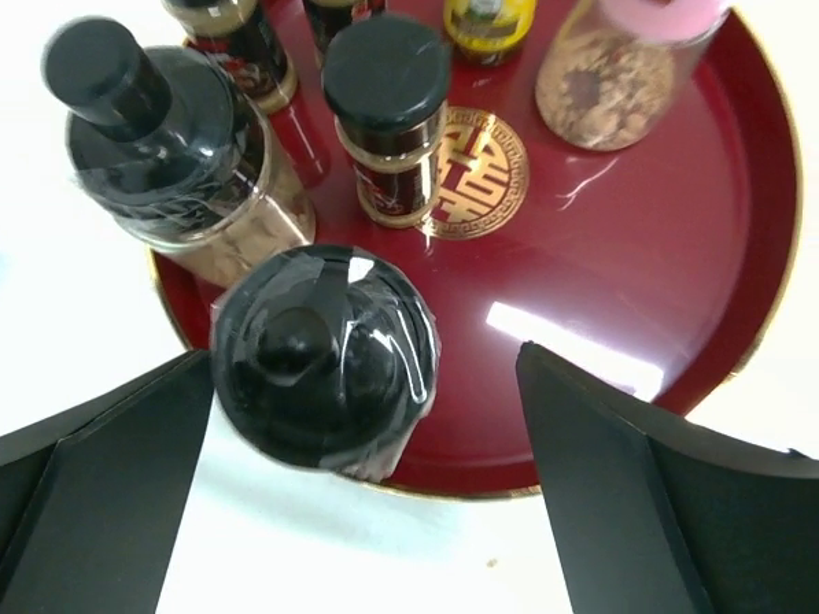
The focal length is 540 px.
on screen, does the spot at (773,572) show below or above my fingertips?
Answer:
Below.
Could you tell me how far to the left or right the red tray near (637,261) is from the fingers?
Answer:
Right 12.6 cm.
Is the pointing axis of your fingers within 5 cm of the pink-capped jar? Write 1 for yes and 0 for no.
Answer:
0
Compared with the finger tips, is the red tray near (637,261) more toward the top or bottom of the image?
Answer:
Top.
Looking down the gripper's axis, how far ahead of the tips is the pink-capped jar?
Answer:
11.2 cm.
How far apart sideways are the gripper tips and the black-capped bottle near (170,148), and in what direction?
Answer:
Left 5.6 cm.
